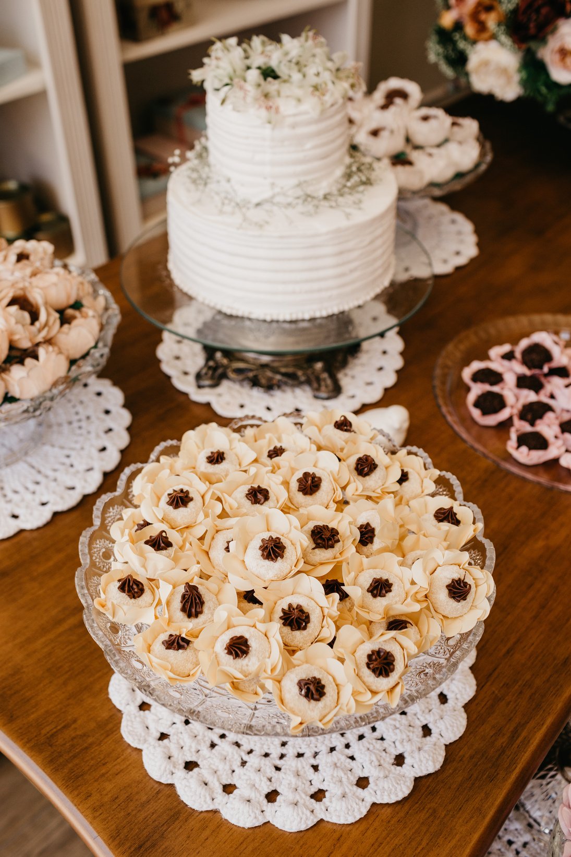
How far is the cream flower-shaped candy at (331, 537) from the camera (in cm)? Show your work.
Edges: (320, 506), (320, 578)
Real size ~ 6.1 cm
Size in the image = 578 - 506 = 72 px
Focal length ~ 770 px
Depth = focal length * real size / size in the image = 770 * 6.1 / 72 = 65.2 cm
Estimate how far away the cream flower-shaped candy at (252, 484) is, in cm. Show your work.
Edges: (222, 504), (279, 482)
Real size ~ 5.6 cm
Size in the image = sqrt((279 - 222)**2 + (504 - 482)**2) = 61 px
Depth = focal length * real size / size in the image = 770 * 5.6 / 61 = 70.7 cm
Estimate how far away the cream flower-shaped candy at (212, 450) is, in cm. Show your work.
Edges: (178, 453), (255, 453)
Real size ~ 7.6 cm
Size in the image = 255 - 178 = 77 px
Depth = focal length * real size / size in the image = 770 * 7.6 / 77 = 76.0 cm
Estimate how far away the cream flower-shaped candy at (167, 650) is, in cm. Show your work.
Edges: (148, 628), (193, 681)
Real size ~ 5.4 cm
Size in the image = sqrt((193 - 148)**2 + (681 - 628)**2) = 70 px
Depth = focal length * real size / size in the image = 770 * 5.4 / 70 = 59.4 cm
